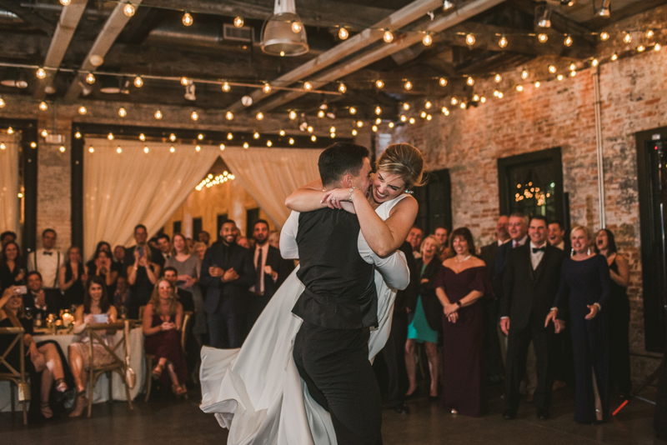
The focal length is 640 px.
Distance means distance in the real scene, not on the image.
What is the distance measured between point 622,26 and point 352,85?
3182 millimetres

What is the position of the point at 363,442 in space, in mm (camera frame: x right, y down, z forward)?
(107, 776, 2275)

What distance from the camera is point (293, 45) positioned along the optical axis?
14.7 feet

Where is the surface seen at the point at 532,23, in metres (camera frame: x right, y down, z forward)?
(2.17, -2.17, 7.02)

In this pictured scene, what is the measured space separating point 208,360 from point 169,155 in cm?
734

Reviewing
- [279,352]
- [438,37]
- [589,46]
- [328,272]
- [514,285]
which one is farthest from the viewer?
[589,46]

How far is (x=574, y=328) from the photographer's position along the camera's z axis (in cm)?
491

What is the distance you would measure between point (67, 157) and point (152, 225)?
156 cm

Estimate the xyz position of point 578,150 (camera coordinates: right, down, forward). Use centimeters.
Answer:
(286, -84, 753)

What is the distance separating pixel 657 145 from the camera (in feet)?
21.8

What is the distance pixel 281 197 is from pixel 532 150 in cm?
425

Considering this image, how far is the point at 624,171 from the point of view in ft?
22.9

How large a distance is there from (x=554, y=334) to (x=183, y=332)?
3693mm

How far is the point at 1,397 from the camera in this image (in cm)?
570

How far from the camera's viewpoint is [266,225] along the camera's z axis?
703 cm

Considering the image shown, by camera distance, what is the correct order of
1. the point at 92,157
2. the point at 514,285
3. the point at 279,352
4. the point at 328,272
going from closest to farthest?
the point at 328,272, the point at 279,352, the point at 514,285, the point at 92,157

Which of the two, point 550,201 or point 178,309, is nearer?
point 178,309

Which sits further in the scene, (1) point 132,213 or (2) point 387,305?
(1) point 132,213

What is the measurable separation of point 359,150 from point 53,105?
7999 mm

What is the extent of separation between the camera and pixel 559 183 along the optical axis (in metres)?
7.76

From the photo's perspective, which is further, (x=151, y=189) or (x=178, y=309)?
(x=151, y=189)

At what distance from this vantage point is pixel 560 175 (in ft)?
25.4

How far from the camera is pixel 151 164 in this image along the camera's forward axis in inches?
390
